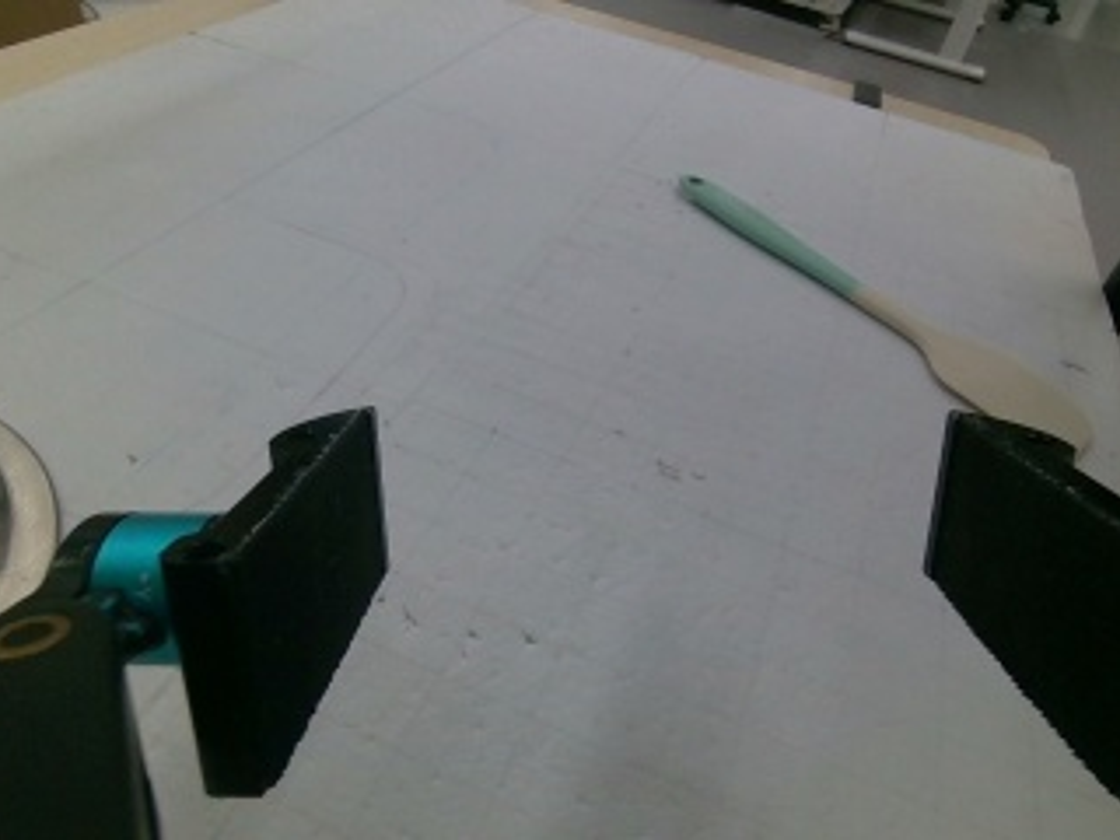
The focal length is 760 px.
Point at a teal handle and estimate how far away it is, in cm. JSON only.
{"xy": [705, 194], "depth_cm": 36.1}
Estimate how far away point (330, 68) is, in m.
0.418
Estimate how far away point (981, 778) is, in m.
0.184
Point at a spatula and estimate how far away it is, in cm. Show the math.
Position in the image: (978, 372)
Edge pixels: (683, 176), (1088, 446)
Apparent size = sqrt((1088 - 683)**2 + (446 - 176)**2) = 487 px
Physical size ~ 20.9 cm
Depth = focal length * physical size / apparent size = 760 * 20.9 / 487 = 32.6 cm
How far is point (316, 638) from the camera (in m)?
0.079
